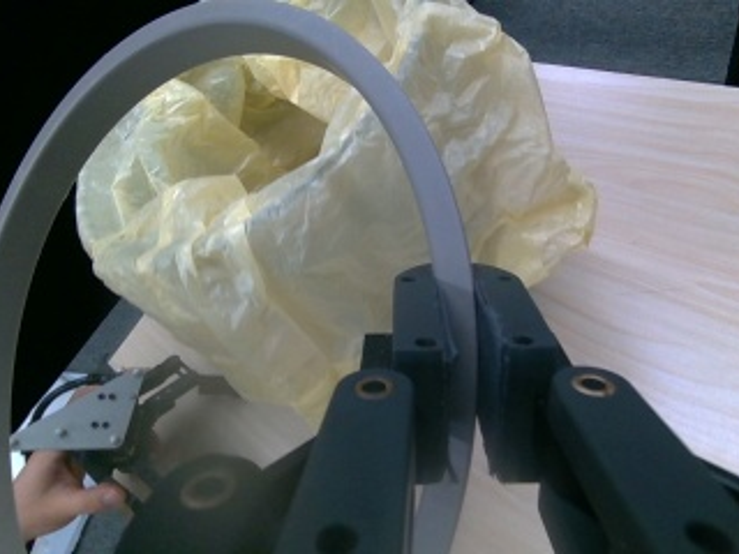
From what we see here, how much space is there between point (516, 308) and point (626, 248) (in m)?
0.34

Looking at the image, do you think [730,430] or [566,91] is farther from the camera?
[566,91]

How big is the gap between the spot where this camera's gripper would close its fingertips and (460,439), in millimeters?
30

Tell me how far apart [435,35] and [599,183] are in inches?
10.68

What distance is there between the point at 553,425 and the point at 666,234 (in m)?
0.36

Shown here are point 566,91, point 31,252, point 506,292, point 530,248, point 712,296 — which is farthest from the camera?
point 566,91

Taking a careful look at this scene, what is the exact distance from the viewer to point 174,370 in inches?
18.80

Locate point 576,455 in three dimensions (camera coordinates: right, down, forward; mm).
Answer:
(26, 22, 61)

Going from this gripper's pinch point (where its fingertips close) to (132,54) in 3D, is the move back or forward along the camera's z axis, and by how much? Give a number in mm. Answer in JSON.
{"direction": "forward", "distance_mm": 63}

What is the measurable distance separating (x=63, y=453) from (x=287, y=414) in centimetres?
17.1

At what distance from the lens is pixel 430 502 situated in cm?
9.7

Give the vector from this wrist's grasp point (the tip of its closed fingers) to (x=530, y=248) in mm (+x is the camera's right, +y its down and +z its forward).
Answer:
(61, -20, 130)

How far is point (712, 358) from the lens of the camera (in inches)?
12.28

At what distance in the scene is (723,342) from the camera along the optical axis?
1.025 ft

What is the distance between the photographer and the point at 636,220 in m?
0.38

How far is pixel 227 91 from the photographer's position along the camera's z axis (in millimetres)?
327

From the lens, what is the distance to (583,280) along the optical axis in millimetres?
379

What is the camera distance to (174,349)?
22.50 inches

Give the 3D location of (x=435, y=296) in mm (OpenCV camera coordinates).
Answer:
(13, 4, 94)

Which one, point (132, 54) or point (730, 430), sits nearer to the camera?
point (132, 54)

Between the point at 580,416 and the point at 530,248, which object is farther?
the point at 530,248

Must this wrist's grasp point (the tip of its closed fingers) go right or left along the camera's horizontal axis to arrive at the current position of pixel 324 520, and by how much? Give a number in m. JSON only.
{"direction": "left", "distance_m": 0.022}

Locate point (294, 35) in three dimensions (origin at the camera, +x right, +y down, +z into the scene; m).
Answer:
(-0.020, -0.064, 0.134)

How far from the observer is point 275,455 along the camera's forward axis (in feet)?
1.46

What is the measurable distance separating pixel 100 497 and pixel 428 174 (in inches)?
16.18

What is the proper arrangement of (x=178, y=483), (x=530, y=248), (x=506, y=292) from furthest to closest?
1. (x=530, y=248)
2. (x=506, y=292)
3. (x=178, y=483)

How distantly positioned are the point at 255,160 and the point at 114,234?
0.380ft
